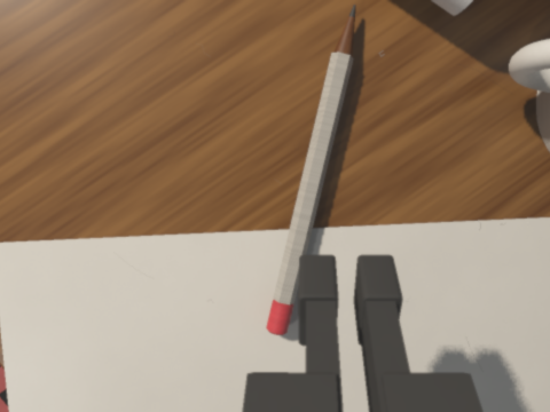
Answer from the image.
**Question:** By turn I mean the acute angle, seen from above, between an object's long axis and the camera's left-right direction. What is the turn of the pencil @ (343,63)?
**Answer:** 77°

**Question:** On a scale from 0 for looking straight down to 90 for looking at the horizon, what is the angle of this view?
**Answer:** 6°

